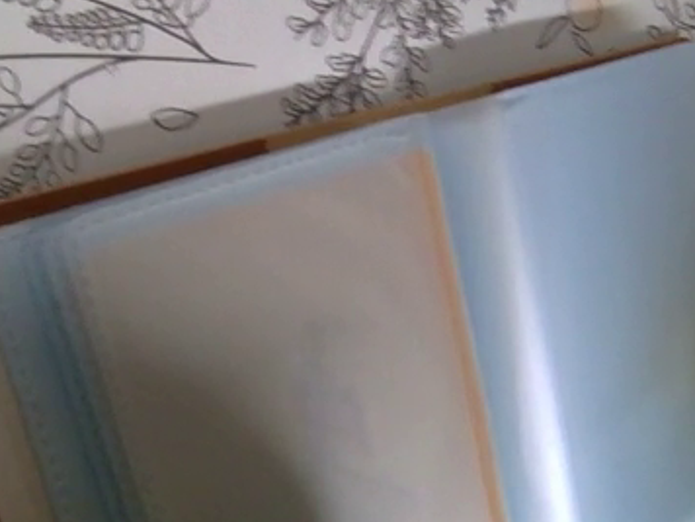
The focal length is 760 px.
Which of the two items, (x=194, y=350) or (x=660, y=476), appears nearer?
(x=194, y=350)

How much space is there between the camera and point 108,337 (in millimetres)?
86

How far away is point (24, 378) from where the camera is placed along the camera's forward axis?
0.278 ft

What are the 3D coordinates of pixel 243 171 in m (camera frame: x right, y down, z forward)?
(-0.013, -0.011, 0.096)

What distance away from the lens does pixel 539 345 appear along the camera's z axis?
0.405 ft

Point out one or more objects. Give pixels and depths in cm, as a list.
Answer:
- pale orange-tan plastic card [287, 450]: 9.8 cm

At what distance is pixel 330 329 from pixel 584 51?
8.3 cm

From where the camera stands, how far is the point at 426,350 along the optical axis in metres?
0.112

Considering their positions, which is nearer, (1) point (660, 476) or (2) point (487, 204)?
(2) point (487, 204)

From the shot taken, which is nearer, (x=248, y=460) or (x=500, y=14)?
(x=248, y=460)

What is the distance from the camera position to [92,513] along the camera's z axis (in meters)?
0.087

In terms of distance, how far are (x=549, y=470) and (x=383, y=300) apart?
0.144 ft

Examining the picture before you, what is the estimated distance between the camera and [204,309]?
0.301ft

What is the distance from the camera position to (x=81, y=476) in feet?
0.283

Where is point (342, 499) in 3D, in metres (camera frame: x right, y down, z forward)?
(-0.001, 0.033, 0.103)

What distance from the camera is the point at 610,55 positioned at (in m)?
0.155
